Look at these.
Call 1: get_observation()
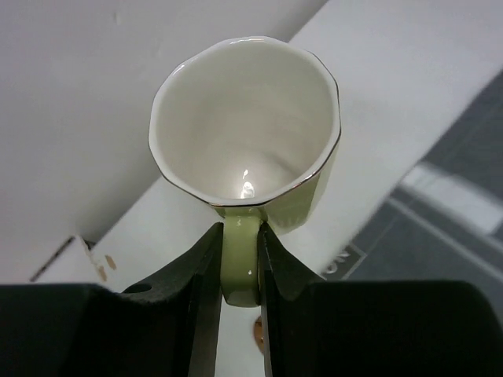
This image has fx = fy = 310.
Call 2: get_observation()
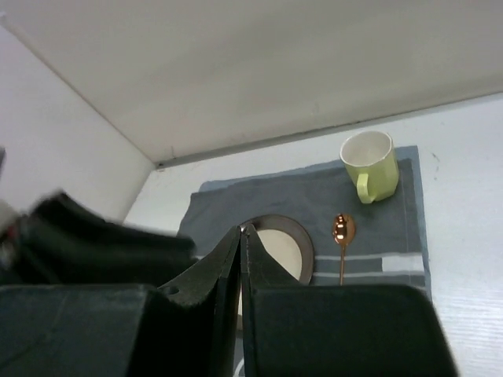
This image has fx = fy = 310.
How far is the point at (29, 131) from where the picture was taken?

77.5 centimeters

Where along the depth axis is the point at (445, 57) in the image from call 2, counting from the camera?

56.9 centimeters

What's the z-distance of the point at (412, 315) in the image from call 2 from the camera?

3.2 centimeters

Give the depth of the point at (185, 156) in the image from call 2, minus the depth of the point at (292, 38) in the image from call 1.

53.3 centimeters

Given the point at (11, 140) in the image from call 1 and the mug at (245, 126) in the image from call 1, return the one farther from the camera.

the point at (11, 140) in the image from call 1

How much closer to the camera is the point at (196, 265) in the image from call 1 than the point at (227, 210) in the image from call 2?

63.2 centimeters

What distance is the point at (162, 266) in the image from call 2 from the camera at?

23.8 centimeters

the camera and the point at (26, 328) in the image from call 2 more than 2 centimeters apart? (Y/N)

Y

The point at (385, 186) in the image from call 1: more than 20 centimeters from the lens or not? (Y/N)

Y

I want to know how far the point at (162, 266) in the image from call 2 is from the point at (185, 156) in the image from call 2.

79.6 centimeters

